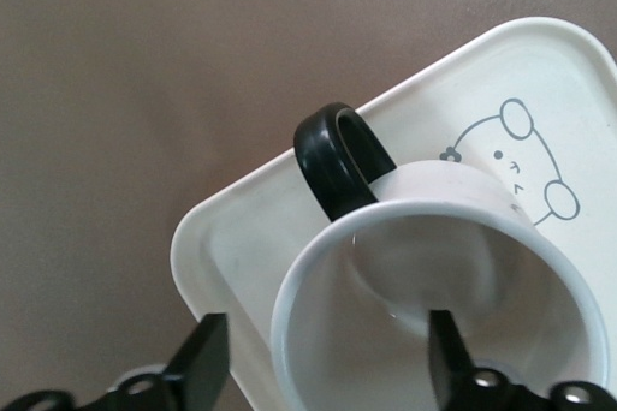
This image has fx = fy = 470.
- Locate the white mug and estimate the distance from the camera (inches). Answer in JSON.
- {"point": [451, 258], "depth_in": 8}
